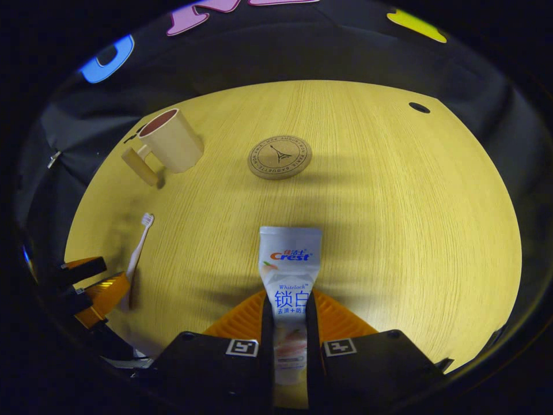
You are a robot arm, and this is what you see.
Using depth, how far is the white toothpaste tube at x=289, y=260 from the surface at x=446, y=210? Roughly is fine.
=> 23 cm
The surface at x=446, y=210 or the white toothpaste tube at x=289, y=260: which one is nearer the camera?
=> the white toothpaste tube at x=289, y=260
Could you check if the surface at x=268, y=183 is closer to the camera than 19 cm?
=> no
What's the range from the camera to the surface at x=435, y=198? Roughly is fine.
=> 19 cm
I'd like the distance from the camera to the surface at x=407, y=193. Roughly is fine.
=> 20 cm
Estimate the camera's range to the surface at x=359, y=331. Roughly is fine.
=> 7 cm
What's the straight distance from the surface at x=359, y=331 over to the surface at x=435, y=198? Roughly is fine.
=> 23 cm
